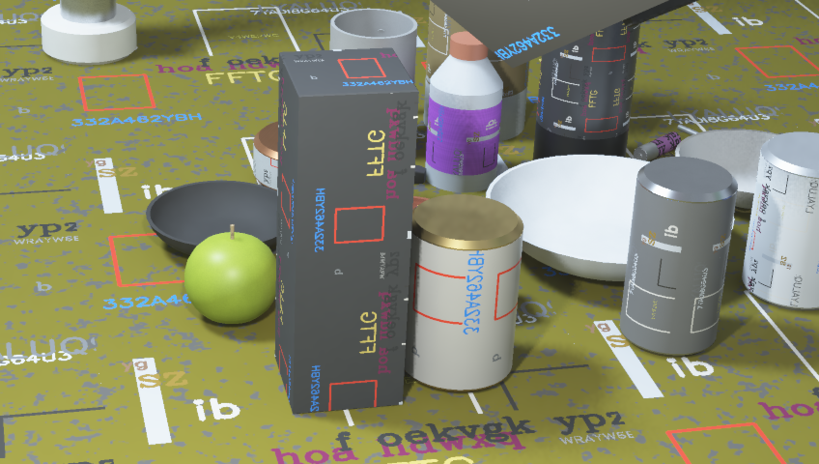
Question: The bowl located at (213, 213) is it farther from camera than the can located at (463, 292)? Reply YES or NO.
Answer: YES

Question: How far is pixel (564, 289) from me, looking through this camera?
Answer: 125 centimeters

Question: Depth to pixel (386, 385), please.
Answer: 109 centimeters

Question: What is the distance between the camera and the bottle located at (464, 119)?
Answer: 136 centimeters

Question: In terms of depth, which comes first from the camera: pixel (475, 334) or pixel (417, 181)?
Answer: Pixel (475, 334)

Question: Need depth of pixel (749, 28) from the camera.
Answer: 177 centimeters

